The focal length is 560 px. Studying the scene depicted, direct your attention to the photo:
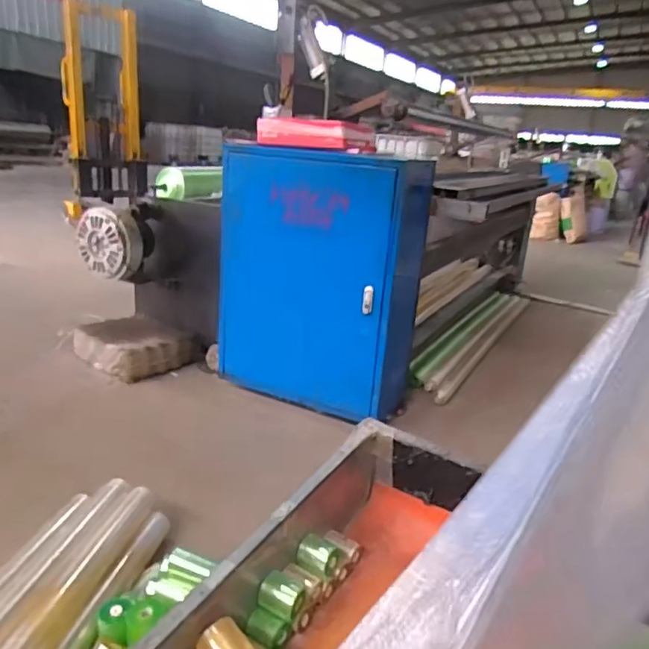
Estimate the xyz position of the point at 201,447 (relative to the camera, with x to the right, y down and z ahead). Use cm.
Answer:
(-40.2, 40.0, 183.2)

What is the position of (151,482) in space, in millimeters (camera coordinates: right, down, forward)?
(-510, 466, 1661)

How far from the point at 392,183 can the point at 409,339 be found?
0.553 meters

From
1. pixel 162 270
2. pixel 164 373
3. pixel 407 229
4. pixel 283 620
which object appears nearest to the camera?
pixel 283 620

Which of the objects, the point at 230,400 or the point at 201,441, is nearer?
the point at 201,441

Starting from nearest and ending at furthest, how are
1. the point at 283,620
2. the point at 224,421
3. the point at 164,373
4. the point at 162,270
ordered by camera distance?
the point at 283,620 → the point at 224,421 → the point at 164,373 → the point at 162,270

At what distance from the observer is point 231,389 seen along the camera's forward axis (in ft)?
7.073

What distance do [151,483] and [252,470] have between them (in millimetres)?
303

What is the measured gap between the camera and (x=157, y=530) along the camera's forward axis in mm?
1315

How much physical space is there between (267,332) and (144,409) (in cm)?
50.8

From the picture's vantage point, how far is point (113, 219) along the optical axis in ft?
6.934

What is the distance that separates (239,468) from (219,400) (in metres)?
0.365

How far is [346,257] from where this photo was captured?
5.871ft

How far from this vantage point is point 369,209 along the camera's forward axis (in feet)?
5.565

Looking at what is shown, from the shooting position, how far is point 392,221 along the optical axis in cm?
167.2

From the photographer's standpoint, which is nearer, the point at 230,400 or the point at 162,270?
the point at 230,400

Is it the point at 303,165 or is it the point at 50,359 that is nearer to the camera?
the point at 303,165

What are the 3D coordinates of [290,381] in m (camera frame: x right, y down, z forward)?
(-0.124, 0.208, 2.053)

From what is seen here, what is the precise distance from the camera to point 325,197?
68.82 inches

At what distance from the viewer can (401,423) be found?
6.616 ft

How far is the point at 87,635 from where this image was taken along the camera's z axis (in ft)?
3.436

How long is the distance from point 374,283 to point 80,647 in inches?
46.77

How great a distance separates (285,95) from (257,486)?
1.312 m
